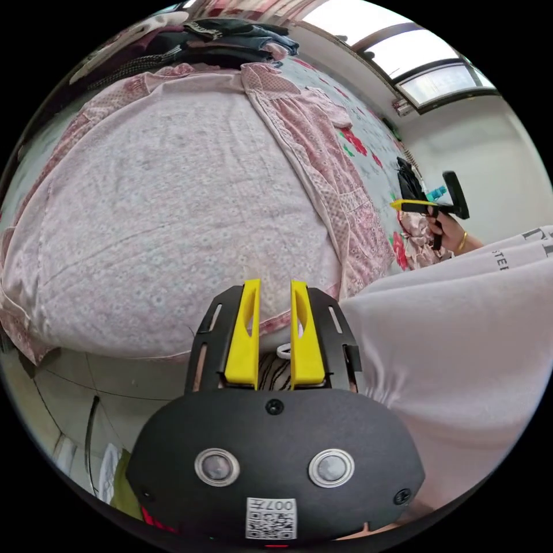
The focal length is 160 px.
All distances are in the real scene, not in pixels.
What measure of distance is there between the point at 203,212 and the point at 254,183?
89 mm

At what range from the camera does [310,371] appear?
6.4 cm

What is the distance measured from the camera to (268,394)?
0.050 m

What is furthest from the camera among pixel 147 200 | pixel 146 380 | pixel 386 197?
pixel 146 380

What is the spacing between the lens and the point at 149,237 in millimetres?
142

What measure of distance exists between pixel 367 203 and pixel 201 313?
444 mm

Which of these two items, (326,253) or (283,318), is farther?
(326,253)

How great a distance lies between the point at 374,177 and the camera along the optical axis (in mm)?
431

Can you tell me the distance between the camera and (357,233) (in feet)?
1.037

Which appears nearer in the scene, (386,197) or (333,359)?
(333,359)

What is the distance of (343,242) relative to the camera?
28.1 centimetres

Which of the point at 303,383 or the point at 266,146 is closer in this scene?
the point at 303,383

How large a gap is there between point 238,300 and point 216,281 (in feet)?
0.288

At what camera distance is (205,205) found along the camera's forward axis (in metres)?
0.174

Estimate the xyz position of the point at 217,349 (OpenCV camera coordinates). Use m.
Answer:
(-0.029, 0.032, 0.070)

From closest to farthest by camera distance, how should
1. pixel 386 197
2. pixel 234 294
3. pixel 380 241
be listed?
pixel 234 294 → pixel 380 241 → pixel 386 197

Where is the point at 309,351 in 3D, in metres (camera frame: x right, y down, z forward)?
(0.015, 0.033, 0.072)

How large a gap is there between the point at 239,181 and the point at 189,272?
14.1cm

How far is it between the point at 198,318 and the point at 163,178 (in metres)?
0.181

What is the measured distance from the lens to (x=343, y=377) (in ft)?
0.199

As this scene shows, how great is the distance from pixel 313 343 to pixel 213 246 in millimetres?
153

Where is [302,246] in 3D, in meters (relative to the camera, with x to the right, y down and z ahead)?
(0.034, -0.051, 0.234)

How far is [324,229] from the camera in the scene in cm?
26.3
